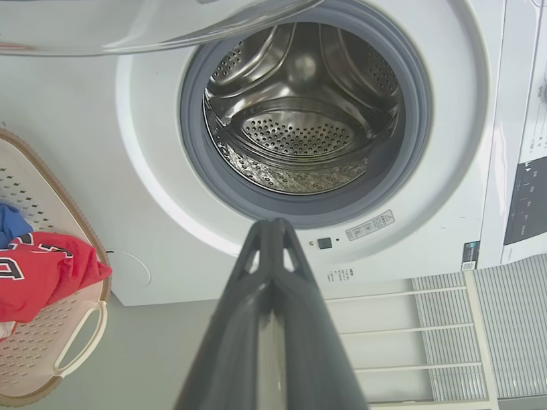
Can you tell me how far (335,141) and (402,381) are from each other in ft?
6.832

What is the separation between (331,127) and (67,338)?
2.136 ft

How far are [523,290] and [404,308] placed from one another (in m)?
0.753

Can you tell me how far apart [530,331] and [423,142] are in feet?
7.431

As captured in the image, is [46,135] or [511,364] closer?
[46,135]

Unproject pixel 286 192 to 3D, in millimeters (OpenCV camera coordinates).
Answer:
(21, -22, 577)

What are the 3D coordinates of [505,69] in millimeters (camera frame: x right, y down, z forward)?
(277, -163, 378)

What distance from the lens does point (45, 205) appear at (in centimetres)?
48.0

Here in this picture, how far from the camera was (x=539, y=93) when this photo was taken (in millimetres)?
392

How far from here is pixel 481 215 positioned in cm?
49.4

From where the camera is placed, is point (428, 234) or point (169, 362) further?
point (169, 362)

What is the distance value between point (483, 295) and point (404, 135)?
2120mm

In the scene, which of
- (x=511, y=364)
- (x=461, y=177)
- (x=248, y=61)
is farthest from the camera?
(x=511, y=364)

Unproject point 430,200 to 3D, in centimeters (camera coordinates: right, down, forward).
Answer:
(24.2, -0.6, 50.2)

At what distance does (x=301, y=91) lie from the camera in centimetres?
79.5

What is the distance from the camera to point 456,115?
42.3 centimetres

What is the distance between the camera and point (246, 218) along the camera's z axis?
0.562 meters

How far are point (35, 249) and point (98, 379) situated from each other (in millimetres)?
375

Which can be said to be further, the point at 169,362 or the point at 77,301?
the point at 169,362

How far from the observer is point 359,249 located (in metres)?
0.573

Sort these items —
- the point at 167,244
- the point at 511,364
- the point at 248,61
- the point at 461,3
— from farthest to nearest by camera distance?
1. the point at 511,364
2. the point at 248,61
3. the point at 167,244
4. the point at 461,3

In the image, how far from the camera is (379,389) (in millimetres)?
2223

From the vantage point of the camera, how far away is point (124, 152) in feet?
1.612
